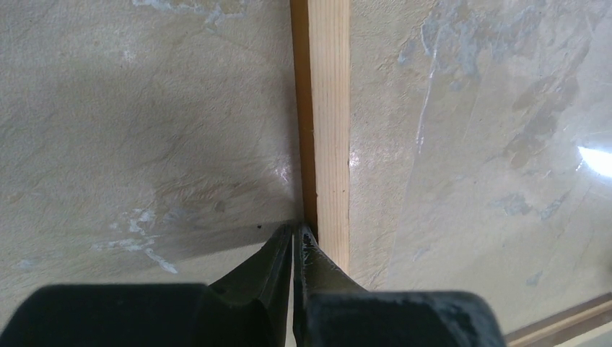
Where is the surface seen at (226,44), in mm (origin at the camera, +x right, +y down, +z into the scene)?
(-30, -47, 110)

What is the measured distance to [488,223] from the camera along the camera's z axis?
20.0 cm

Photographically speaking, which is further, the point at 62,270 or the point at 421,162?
the point at 421,162

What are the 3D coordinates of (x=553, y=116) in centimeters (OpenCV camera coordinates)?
(14.2, -3.5, 18.0)

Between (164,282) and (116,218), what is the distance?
0.040 m

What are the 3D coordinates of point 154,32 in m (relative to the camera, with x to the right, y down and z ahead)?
(-0.052, -0.048, 0.102)

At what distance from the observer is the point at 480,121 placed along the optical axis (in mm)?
163

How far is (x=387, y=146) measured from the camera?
0.493 feet

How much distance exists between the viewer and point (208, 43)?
108 millimetres

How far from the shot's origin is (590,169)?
21.3 centimetres

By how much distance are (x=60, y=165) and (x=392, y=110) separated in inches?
5.27

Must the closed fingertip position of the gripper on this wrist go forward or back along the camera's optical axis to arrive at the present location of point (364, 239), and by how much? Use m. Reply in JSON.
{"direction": "forward", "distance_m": 0.022}

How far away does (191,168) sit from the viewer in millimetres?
124

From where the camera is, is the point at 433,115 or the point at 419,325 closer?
the point at 419,325

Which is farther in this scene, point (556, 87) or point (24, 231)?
point (556, 87)

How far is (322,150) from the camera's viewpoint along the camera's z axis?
5.19 inches

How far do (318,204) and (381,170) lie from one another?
0.038m

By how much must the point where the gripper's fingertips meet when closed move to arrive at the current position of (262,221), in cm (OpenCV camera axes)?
(-1.5, -0.4, -0.3)

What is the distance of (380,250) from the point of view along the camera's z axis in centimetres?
17.8

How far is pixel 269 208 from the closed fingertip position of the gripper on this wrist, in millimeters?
16

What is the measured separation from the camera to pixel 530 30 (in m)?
0.149

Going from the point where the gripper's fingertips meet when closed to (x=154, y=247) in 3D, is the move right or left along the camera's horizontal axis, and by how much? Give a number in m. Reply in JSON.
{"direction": "left", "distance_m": 0.060}

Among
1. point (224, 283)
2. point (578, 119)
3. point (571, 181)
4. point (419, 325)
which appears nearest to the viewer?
point (419, 325)

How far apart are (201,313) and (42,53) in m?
0.109

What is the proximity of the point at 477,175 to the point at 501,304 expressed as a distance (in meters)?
0.139

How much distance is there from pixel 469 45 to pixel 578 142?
4.67 inches

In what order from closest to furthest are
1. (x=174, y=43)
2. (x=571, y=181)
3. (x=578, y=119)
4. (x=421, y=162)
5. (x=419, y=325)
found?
(x=419, y=325) → (x=174, y=43) → (x=421, y=162) → (x=578, y=119) → (x=571, y=181)
